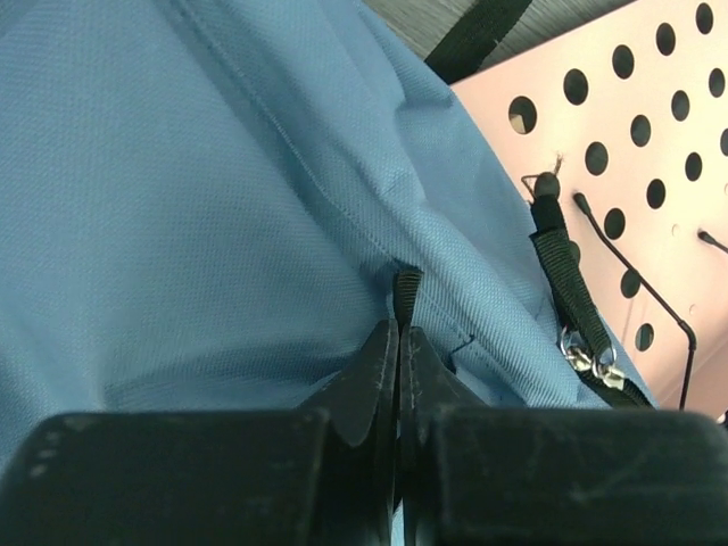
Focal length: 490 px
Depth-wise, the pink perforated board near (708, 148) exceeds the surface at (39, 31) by 0.200 m.
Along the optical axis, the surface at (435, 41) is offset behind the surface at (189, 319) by 0.105 m.
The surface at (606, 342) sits 0.167 m from the camera.
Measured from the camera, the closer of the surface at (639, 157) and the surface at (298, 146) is the surface at (298, 146).
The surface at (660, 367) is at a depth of 0.330 m.
